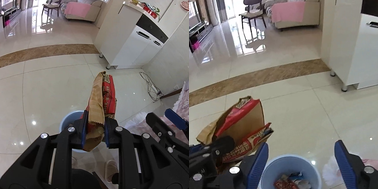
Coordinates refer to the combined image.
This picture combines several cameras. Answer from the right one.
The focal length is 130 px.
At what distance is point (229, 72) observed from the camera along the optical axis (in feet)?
4.883

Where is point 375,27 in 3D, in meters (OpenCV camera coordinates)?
(0.588, -0.481, 0.659)

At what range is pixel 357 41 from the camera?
2.434ft

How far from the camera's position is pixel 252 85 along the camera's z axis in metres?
1.239

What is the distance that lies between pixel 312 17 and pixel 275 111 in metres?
2.058

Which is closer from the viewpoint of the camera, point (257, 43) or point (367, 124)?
point (367, 124)

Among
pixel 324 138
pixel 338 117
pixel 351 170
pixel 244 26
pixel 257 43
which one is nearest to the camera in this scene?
pixel 351 170

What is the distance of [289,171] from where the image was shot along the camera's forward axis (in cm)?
58.2

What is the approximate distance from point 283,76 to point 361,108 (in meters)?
0.771

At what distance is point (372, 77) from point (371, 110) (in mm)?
324

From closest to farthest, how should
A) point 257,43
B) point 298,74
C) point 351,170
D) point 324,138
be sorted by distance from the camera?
1. point 351,170
2. point 324,138
3. point 298,74
4. point 257,43

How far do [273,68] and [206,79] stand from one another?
0.862m

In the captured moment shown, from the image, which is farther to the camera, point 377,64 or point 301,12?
point 301,12

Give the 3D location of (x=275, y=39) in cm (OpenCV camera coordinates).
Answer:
(-14.9, -89.6, 206.6)

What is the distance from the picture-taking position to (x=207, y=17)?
3.779 metres

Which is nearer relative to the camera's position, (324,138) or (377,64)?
(324,138)

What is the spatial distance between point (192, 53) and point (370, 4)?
3.202 meters

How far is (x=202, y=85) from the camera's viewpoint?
1396 mm

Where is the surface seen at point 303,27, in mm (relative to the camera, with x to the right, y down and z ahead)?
(366, -1384, 2487)

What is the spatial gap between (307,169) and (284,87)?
782mm

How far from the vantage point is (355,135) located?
0.778 m

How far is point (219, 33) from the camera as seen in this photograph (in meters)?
3.062

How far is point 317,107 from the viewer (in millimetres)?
987
